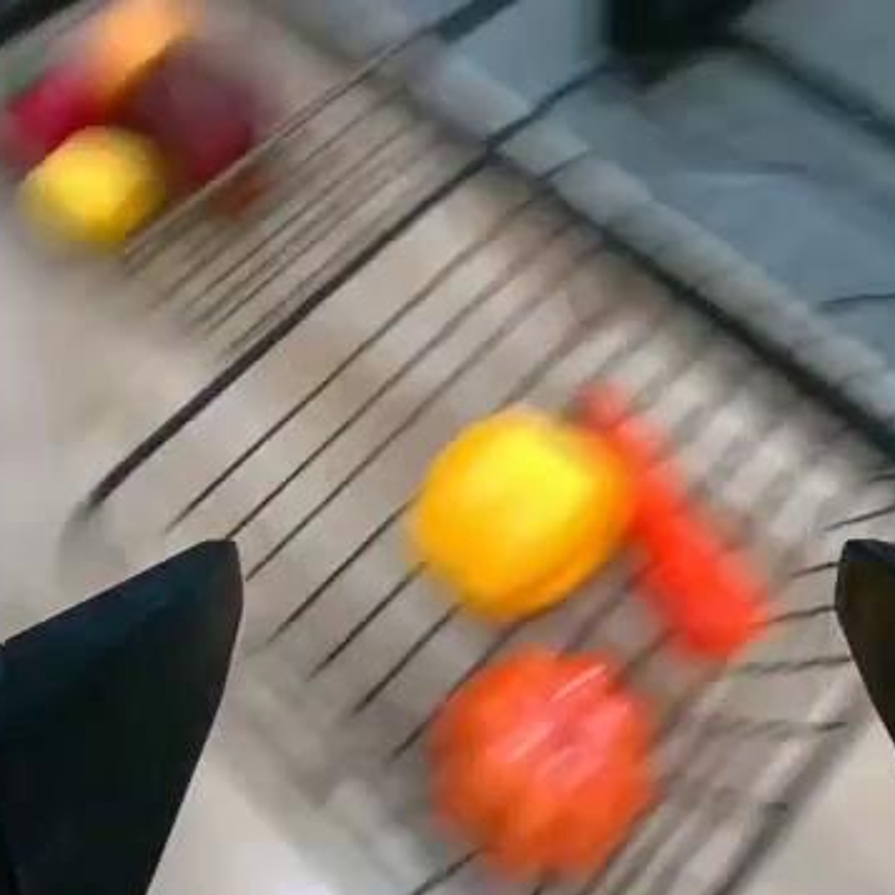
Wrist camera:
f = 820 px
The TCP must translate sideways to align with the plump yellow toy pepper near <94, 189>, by 0.220m left.
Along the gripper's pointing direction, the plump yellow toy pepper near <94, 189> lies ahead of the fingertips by 0.359m.
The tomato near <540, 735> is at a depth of 0.287m.
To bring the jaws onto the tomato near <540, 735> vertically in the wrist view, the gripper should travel 0.141m down.
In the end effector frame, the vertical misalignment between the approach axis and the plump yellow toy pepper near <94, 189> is 0.031m up.
